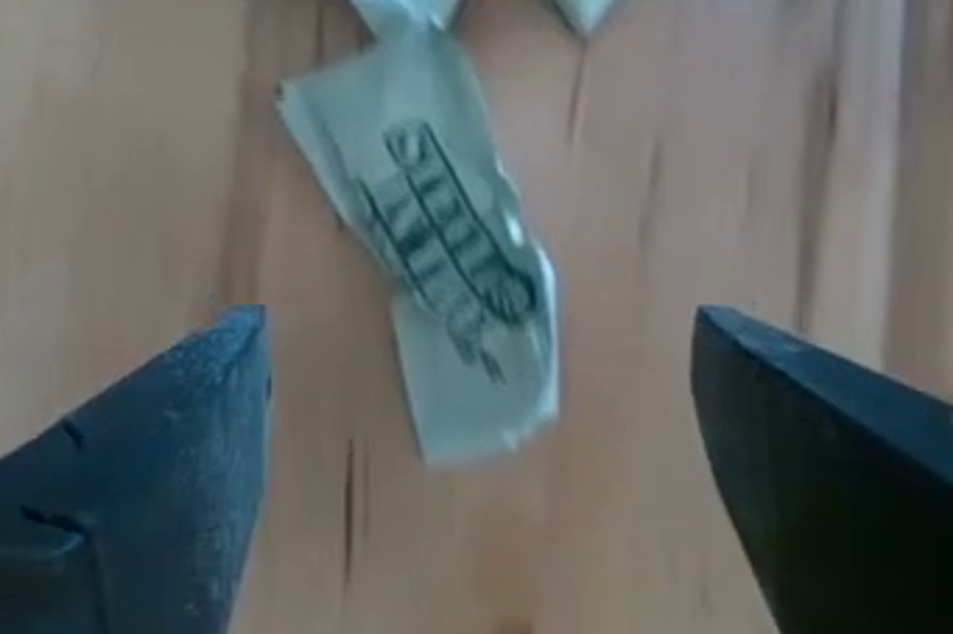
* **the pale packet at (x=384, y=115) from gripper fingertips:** 35 millimetres
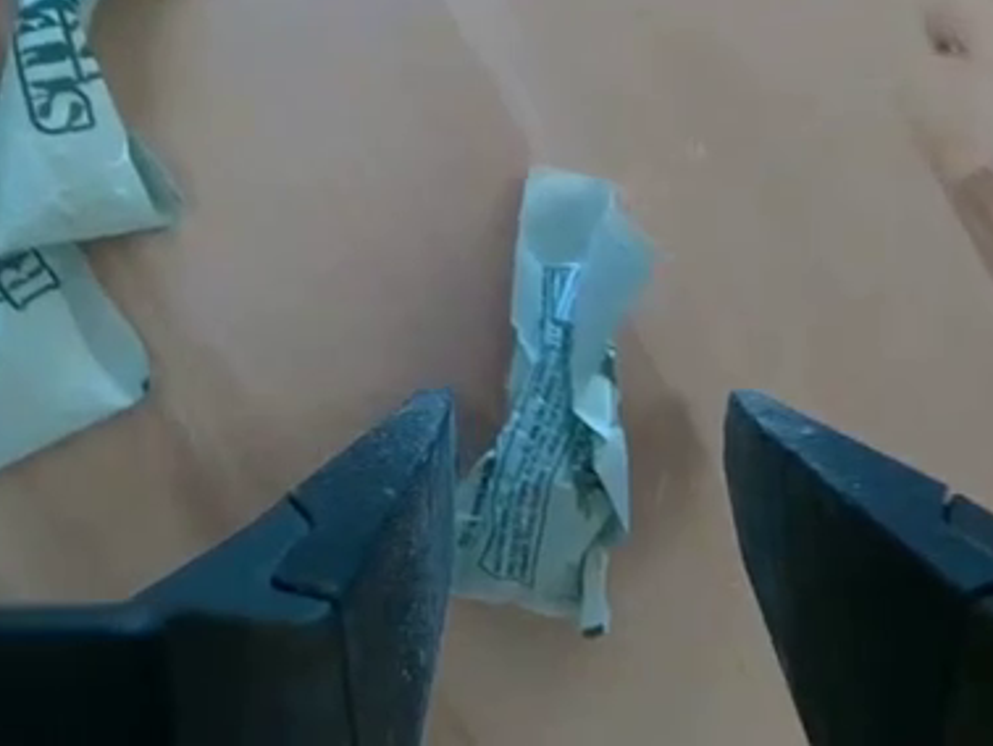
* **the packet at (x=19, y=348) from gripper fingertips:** 75 millimetres
